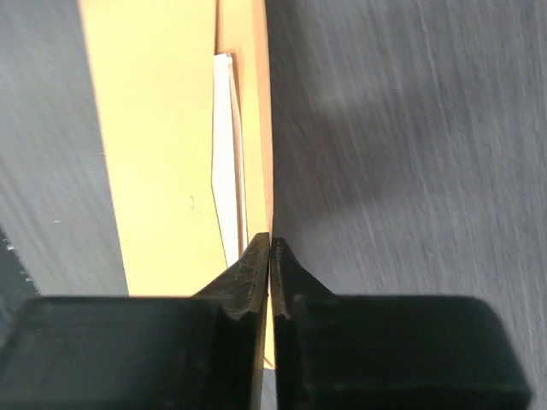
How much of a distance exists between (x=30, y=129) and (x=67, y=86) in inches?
1.85

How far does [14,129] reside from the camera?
9.19 inches

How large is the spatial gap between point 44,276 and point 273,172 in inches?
8.72

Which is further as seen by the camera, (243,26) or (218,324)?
(243,26)

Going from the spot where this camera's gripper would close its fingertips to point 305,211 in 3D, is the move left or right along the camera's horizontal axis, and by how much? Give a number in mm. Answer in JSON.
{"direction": "right", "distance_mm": 22}

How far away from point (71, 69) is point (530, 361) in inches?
13.42

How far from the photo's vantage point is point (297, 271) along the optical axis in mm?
101

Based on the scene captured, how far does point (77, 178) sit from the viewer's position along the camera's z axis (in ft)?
0.772

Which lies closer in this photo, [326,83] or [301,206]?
[326,83]

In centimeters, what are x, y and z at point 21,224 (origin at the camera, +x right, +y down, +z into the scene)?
(-20.1, 1.6, 26.3)

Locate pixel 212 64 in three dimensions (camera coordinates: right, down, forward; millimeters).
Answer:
(-34, -76, 181)

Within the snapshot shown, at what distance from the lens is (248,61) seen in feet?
0.580

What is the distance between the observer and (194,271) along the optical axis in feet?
0.753

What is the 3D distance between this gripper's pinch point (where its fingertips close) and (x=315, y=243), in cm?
6.9

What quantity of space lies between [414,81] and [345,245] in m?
0.100

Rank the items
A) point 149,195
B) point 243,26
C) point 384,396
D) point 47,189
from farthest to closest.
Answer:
point 47,189
point 149,195
point 243,26
point 384,396

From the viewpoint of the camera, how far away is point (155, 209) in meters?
0.223

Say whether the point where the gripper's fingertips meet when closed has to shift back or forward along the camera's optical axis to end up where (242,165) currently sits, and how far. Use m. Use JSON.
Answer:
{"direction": "forward", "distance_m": 0.044}

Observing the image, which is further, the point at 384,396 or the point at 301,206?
the point at 301,206

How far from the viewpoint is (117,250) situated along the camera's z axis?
0.250 metres

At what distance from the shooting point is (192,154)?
20.0 cm

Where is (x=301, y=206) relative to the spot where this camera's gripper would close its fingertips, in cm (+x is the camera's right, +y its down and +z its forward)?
(1.9, -1.7, 5.6)

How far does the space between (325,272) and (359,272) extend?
0.022 m

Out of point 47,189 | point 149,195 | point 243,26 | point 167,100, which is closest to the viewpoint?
point 243,26

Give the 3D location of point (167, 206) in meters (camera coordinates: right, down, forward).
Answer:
(-0.070, 0.001, 0.218)

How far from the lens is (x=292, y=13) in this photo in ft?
0.558

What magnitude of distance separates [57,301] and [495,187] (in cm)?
20.1
